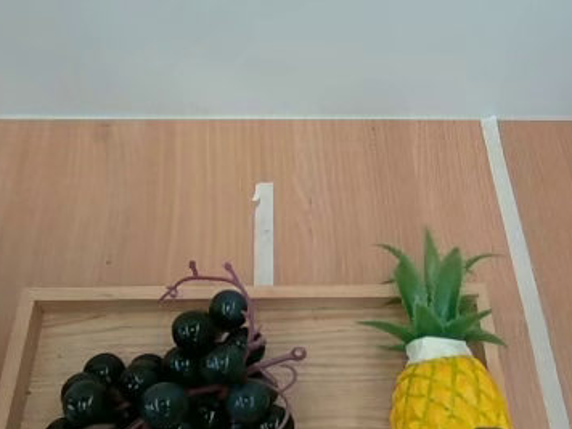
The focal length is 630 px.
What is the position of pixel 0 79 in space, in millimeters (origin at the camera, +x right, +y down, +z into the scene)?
(-181, -85, 438)

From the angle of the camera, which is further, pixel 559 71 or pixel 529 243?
pixel 559 71

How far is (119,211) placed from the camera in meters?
0.415

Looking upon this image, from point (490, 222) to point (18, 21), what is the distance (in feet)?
1.021

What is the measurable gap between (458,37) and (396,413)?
9.60 inches

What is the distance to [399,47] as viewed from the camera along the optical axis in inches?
16.12

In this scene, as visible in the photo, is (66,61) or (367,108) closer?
(66,61)

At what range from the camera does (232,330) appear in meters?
0.312

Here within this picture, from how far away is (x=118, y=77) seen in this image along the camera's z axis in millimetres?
435

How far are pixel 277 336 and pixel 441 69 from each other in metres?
0.212

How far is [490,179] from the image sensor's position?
1.385 feet

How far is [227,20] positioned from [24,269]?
0.192 meters

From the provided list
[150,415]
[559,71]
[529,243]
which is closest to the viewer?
[150,415]

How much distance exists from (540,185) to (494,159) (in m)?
0.037

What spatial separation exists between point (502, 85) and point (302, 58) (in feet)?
0.457

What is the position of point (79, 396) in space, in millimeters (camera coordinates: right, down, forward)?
(-91, 81, 282)

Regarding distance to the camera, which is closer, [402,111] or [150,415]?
[150,415]

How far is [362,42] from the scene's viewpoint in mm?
407

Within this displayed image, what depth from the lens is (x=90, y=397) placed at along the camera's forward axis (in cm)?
28.2

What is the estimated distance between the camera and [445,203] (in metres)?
0.412

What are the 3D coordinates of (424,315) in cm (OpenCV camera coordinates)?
(6.7, 4.8, 29.2)

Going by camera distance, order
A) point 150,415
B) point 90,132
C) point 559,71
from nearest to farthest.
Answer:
point 150,415, point 559,71, point 90,132

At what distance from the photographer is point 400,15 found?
0.389m
